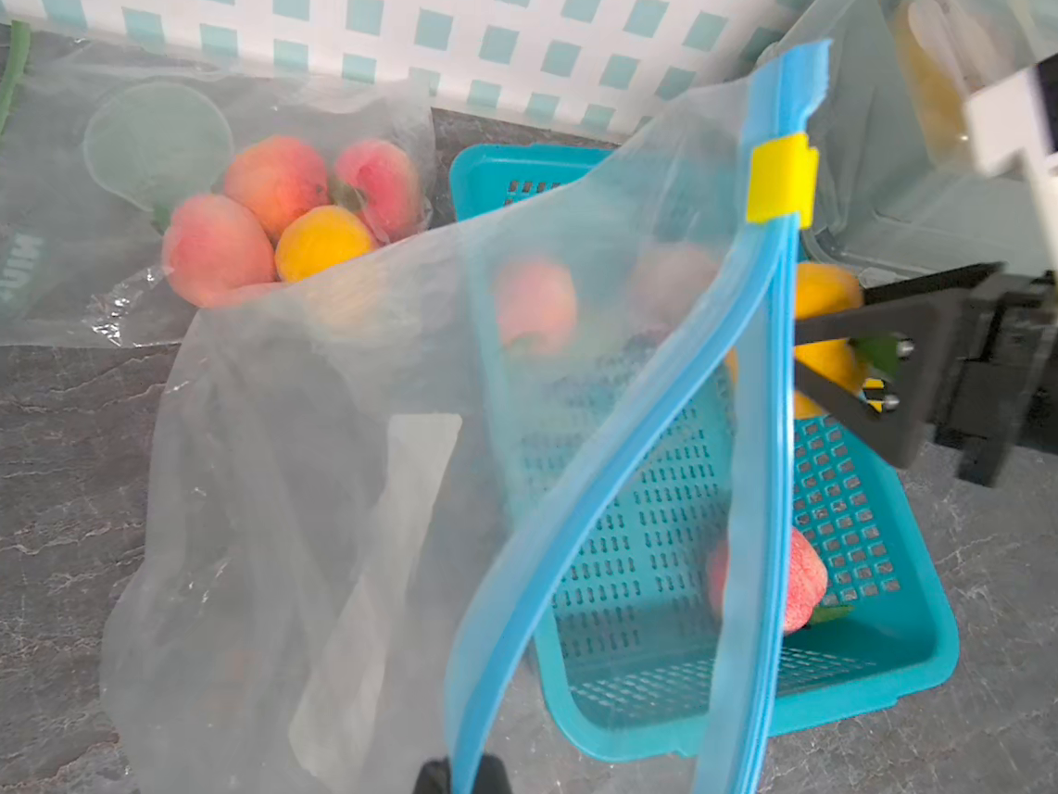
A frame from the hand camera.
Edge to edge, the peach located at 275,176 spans 6.1 centimetres.
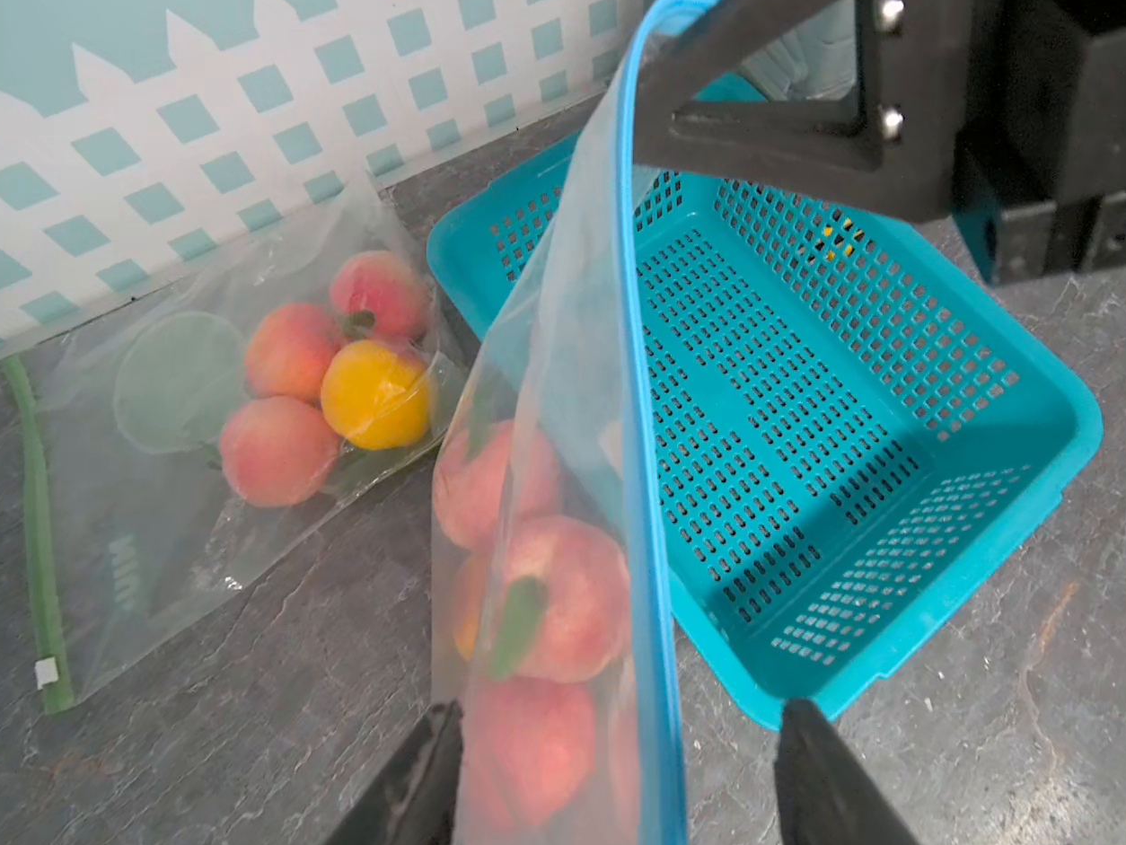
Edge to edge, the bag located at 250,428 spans 31.2 centimetres.
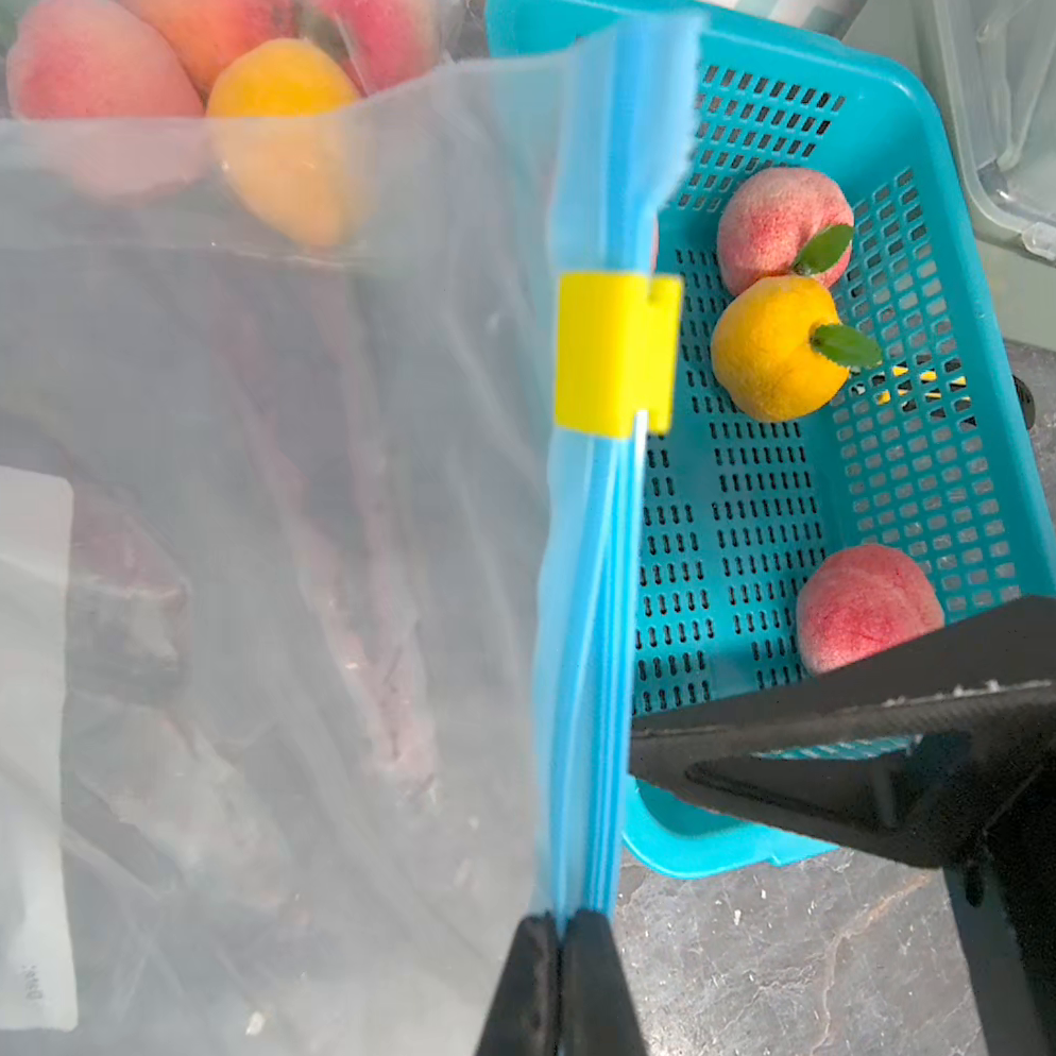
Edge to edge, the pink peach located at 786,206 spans 5.1 centimetres.
